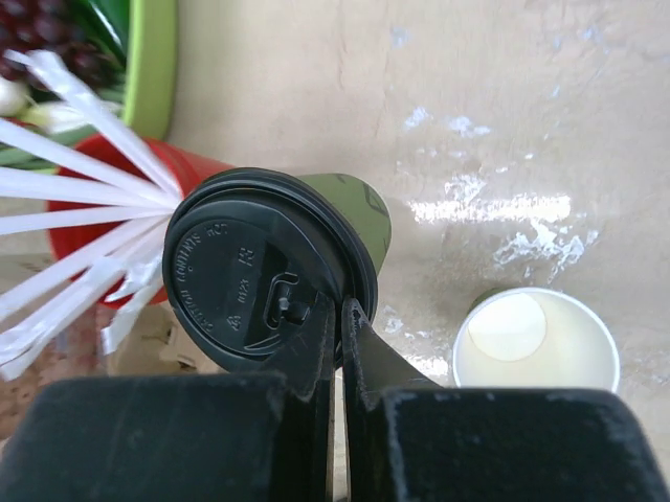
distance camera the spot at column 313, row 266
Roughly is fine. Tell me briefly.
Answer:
6 inches from the camera.
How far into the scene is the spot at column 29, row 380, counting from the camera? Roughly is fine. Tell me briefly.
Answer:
Approximately 12 inches.
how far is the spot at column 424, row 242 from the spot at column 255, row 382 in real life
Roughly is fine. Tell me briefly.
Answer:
Best guess: 13 inches.
